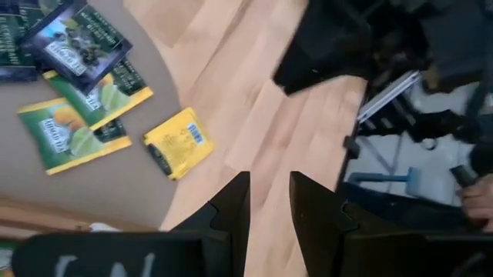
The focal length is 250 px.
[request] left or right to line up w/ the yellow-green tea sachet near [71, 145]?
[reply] left
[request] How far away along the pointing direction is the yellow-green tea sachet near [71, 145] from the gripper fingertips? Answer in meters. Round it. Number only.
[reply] 0.12
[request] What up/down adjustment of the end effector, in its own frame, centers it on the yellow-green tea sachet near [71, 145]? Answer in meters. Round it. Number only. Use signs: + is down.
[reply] 0.03
